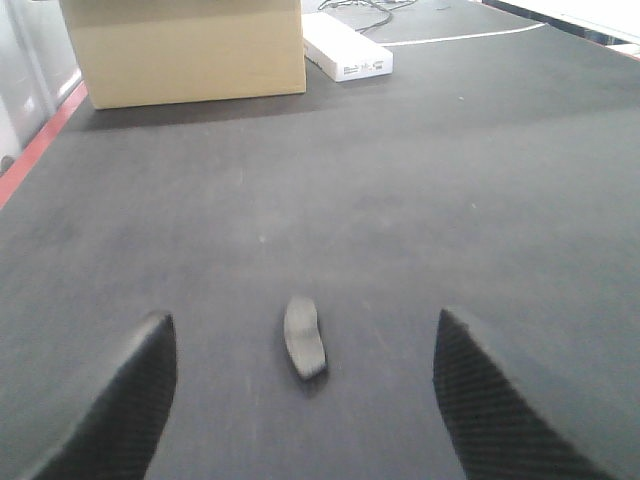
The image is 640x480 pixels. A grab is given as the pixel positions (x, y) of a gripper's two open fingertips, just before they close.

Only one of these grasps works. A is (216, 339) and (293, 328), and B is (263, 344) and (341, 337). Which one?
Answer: B

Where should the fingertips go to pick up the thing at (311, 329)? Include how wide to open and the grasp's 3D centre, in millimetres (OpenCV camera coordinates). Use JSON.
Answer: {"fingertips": [[273, 344], [331, 337]], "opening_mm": 53, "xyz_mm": [-6, 112, 449]}

